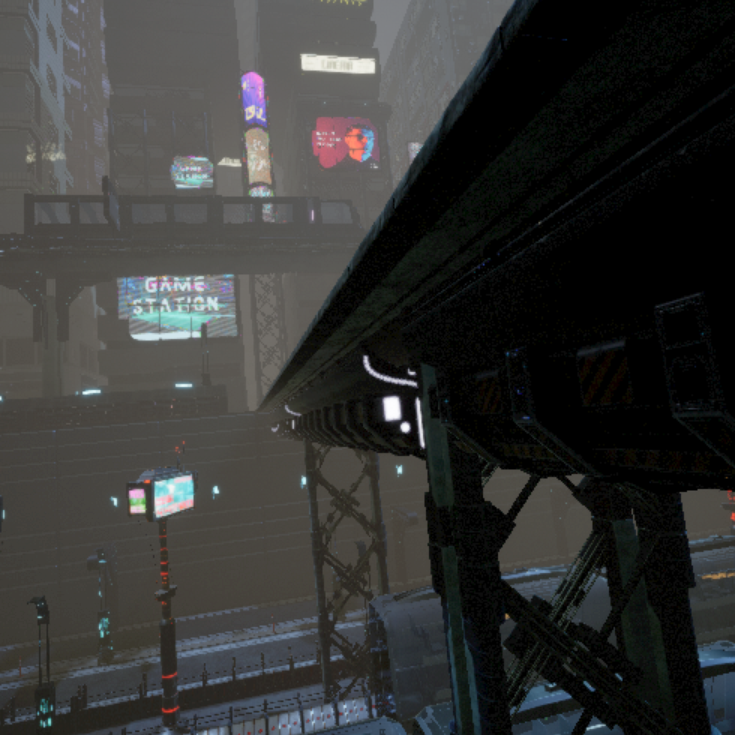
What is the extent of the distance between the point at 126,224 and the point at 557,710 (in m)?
33.6

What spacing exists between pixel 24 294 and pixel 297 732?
104 feet

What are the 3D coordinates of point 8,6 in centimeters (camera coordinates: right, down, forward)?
(-3528, -3530, 4482)

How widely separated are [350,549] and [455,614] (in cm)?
2706

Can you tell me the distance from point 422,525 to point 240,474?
1279 cm

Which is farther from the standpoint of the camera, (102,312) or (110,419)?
(102,312)

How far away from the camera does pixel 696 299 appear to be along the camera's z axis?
2.17 meters

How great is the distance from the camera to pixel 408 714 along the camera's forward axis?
15470 millimetres

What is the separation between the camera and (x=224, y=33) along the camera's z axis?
46.9 meters

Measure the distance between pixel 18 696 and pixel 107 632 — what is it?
13.4ft

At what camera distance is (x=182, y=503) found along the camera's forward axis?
18659 millimetres

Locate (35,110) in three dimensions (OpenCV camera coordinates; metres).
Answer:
(-33.82, -26.08, 46.60)

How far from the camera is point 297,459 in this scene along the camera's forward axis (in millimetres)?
31528

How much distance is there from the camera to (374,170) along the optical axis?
45.7 meters

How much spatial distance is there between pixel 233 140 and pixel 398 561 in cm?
5156

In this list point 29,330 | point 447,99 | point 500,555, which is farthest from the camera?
point 447,99

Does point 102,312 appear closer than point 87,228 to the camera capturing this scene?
No

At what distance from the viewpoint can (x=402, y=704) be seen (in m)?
16.1

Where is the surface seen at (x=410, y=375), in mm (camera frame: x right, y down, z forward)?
(618, 126, 7355)

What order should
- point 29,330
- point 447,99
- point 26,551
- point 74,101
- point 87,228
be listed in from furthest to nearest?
point 74,101
point 447,99
point 29,330
point 87,228
point 26,551

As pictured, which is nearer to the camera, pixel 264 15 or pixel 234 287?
pixel 234 287

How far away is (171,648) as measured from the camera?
17656 millimetres

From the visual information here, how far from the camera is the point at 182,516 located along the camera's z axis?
29.3 meters
